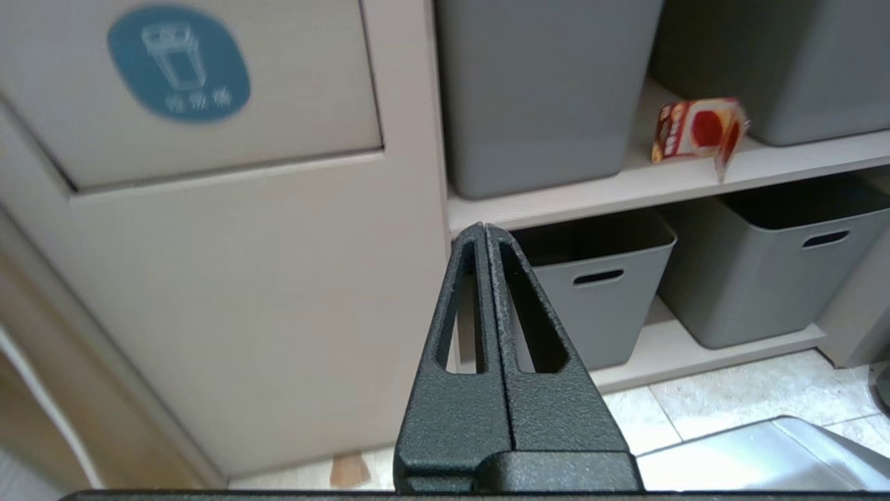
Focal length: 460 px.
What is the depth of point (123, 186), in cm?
43.1
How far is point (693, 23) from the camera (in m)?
0.745
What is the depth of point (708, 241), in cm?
78.4
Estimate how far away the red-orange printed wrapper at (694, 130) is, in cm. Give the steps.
Actual size: about 10.2 cm
Opposite edges: (658, 120), (738, 143)
Apparent size = sqrt((738 - 658)^2 + (143 - 120)^2) = 83 px
Distance from the camera = focal length * actual size / apparent size = 460 * 10.2 / 83 = 56.5 cm
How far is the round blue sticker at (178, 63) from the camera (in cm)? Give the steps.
Actual size: about 9.8 cm
Opposite edges: (129, 87), (233, 38)
Apparent size = sqrt((233 - 129)^2 + (87 - 38)^2) = 115 px
Distance from the camera = focal length * actual size / apparent size = 460 * 9.8 / 115 = 39.2 cm
